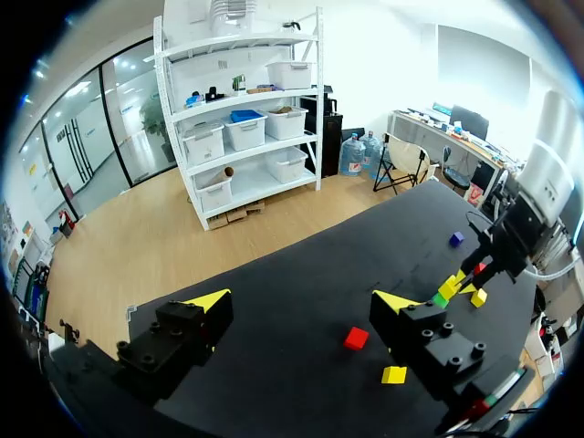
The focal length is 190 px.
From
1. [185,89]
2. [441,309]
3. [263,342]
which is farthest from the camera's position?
[185,89]

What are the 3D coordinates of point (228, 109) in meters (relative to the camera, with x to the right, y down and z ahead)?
(-0.607, -0.963, 1.333)

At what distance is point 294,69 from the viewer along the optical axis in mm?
1015

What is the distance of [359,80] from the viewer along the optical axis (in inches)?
68.18

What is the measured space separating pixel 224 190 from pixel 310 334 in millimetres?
1325

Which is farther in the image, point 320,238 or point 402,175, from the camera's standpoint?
point 402,175

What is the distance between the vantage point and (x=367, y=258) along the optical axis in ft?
1.345

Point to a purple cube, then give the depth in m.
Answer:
[456,238], 0.406 m

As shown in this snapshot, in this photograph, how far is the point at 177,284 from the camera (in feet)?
3.623

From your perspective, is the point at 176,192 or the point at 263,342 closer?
the point at 263,342

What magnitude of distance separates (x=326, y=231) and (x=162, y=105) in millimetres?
1184

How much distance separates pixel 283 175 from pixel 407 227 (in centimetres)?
130.0

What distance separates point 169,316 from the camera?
63 mm

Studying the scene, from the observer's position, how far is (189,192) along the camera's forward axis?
122.8cm

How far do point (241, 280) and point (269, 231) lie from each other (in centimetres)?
111.3

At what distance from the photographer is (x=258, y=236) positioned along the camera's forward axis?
1435mm

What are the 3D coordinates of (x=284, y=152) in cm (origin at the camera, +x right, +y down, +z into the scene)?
(-14.8, -64.0, 166.5)

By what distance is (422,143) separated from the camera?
2439 mm
